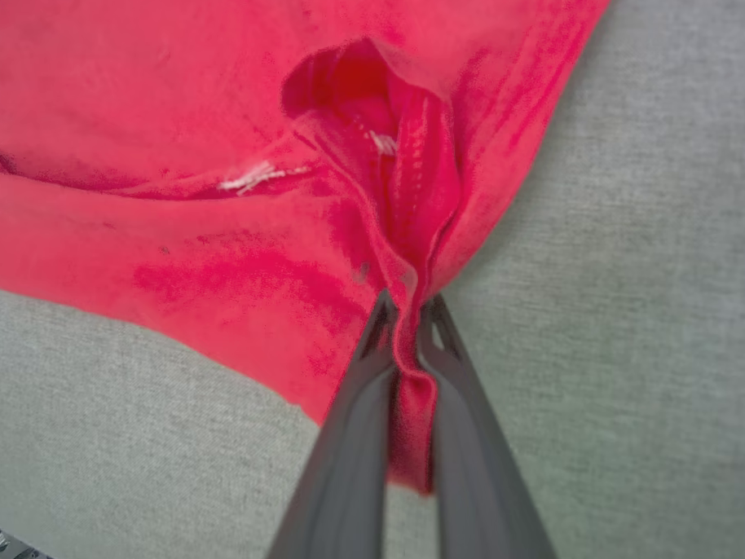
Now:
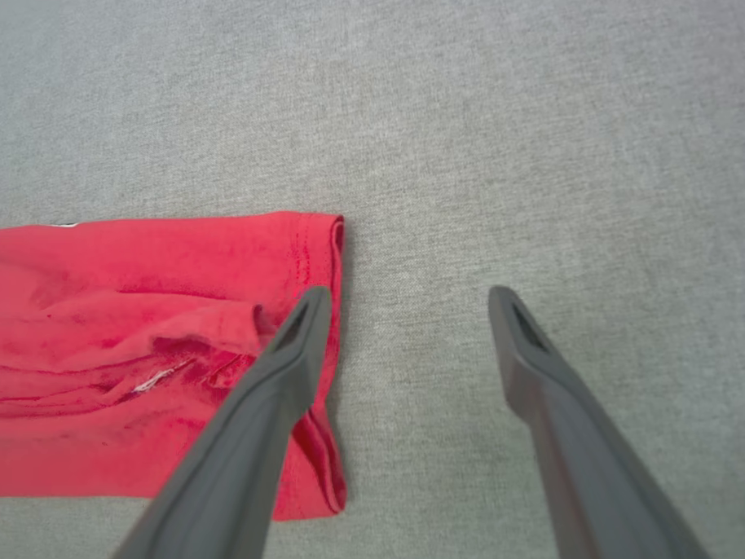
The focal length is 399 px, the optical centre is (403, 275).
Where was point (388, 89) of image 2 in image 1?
[655, 111]
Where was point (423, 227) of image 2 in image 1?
[660, 371]
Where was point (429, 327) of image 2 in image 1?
[624, 517]
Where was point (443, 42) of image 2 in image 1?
out of view
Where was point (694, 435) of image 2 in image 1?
out of view
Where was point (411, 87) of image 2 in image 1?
[696, 120]
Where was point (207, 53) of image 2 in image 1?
out of view
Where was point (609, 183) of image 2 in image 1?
out of view
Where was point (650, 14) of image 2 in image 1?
out of view
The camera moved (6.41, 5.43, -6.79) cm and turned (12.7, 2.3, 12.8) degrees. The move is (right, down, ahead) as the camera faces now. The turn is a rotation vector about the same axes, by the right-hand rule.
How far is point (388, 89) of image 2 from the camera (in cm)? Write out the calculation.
In image 1: (655, 111)
Lens distortion: small
Corrected for the turn = (655, 111) rotated by (-12.7, -2.3, -12.8) degrees = (587, 165)
Shift in x = 587 − 388 = 199 px
Pixels from centre = 587 − 403 = 184 px
Depth = (focal length × move right − pixels from centre × move ahead) / shift = (399 × 6.41 − 184 × (-6.79)) / 199 = (2557.59 − (-1249.36)) / 199 = 3806.95 / 199 = 19.1 cm
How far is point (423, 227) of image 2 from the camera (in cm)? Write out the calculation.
In image 1: (660, 371)
Lens distortion: small
Corrected for the turn = (660, 371) rotated by (-12.7, -2.3, -12.8) degrees = (679, 404)
Shift in x = 679 − 423 = 256 px
Pixels from centre = 679 − 403 = 276 px
Depth = (focal length × move right − pixels from centre × move ahead) / shift = (399 × 6.41 − 276 × (-6.79)) / 256 = (2557.59 − (-1874.04)) / 256 = 4431.63 / 256 = 17.3 cm
